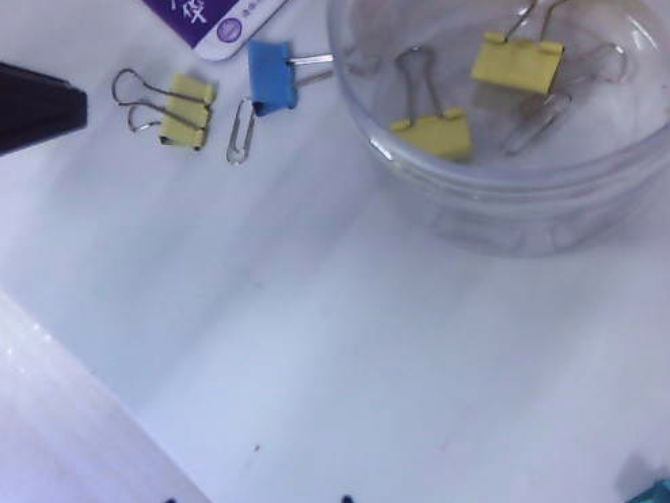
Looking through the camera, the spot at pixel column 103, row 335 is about 229 mm away.
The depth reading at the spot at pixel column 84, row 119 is 192 mm.
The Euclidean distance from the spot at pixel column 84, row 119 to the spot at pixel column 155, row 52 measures 75 mm.
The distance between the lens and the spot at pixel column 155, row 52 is 254 mm.
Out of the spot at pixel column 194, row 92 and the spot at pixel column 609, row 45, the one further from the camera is the spot at pixel column 194, row 92.
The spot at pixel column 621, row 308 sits 189 mm from the camera.
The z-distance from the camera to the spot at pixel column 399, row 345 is 202 mm.
